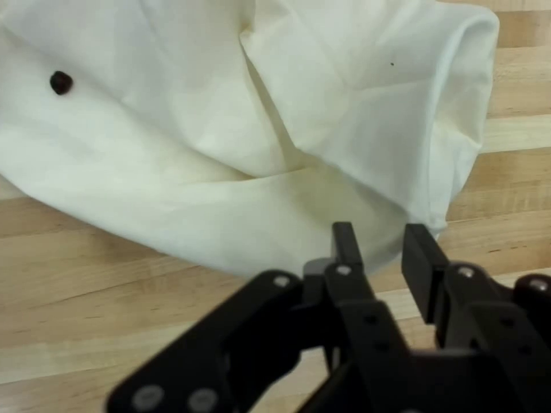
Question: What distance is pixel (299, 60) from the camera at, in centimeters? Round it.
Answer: The depth is 28 centimeters.

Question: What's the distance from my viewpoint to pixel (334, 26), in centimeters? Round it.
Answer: About 28 centimeters.

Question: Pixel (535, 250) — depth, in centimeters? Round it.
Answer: It's roughly 34 centimeters from the lens.

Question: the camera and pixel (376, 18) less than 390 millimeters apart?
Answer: yes

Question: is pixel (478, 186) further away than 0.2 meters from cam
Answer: yes

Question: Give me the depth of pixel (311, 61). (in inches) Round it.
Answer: Somewhere near 11 inches.

